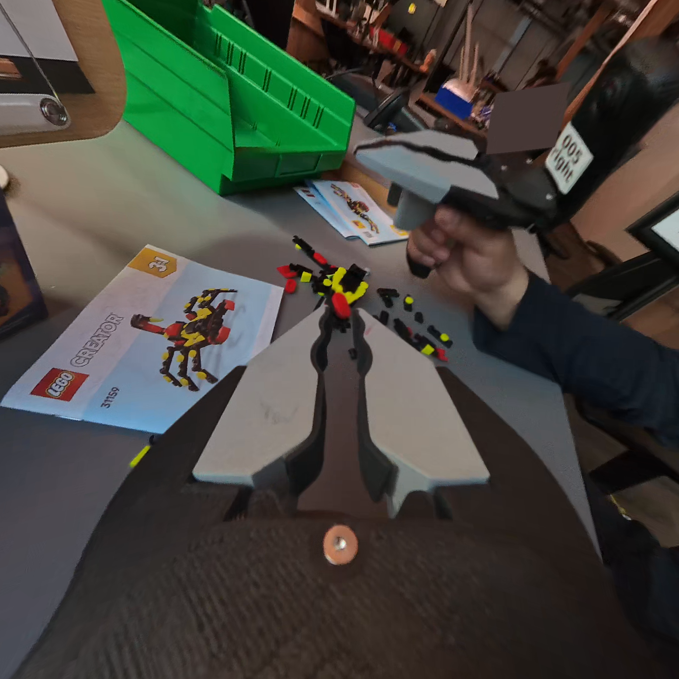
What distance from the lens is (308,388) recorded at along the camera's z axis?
0.09 metres

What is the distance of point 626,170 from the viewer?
419.8 cm

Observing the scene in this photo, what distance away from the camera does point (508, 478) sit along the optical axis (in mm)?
63

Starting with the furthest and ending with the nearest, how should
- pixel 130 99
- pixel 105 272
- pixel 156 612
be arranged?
1. pixel 130 99
2. pixel 105 272
3. pixel 156 612

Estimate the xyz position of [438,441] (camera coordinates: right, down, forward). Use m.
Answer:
(0.024, 0.025, 0.071)

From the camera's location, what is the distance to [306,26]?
2.51 meters

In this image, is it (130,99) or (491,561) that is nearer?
(491,561)

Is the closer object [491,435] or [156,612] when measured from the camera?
[156,612]

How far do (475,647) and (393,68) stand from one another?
21.594 feet

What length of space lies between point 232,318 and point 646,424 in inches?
16.99

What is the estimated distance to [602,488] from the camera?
52.5 centimetres

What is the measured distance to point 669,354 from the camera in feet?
1.00

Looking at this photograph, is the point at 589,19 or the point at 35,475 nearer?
the point at 35,475

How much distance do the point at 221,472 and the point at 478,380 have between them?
0.892 feet

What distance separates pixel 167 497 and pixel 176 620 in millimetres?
23

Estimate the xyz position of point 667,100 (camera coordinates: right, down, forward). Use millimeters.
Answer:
(182, -132, 160)

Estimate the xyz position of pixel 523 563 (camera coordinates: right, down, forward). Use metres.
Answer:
(0.030, 0.037, 0.048)

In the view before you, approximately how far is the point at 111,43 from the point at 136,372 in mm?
218

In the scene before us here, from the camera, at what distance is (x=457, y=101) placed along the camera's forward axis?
212.7 centimetres

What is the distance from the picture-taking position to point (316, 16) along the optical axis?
2.45 meters

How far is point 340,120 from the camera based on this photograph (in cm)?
38.5

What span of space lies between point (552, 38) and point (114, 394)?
7.71m

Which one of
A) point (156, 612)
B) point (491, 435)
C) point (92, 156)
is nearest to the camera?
point (156, 612)
